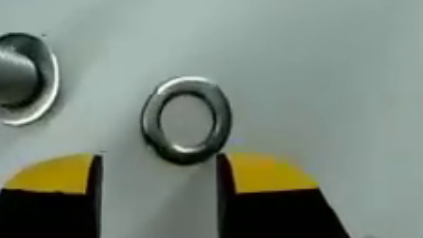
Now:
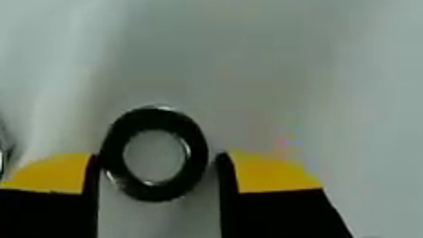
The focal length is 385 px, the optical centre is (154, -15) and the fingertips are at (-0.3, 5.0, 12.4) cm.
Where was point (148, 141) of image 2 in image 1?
[184, 106]
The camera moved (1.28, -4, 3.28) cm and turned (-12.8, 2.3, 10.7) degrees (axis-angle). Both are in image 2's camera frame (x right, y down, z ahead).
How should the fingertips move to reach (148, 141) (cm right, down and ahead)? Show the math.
In image 1: (184, 106)
Lens distortion: noticeable, but triangulation still works here
Corrected for the turn = (184, 106) rotated by (12.8, -2.3, -10.7) degrees = (181, 11)
Parallax in y = 11 - 141 = -130 px
Pixels from centre = 11 - (-15) = 26 px
Depth = (focal length * move down - pixels from centre * move ahead) / parallax = (385 * (-4) - 26 * 3.28) / (-130) = (-1540 - 85.28) / (-130) = -1625.28 / (-130) = 12.5 cm
Right of the camera: about -0.2 cm
Down from the camera: about 5.4 cm
From the fingertips = (right, down, depth) - fingertips = (-0.2, 5.4, 12.5) - (-0.3, 5.0, 12.4) = (0.1, 0.4, 0.1) cm
Between the fingers? yes
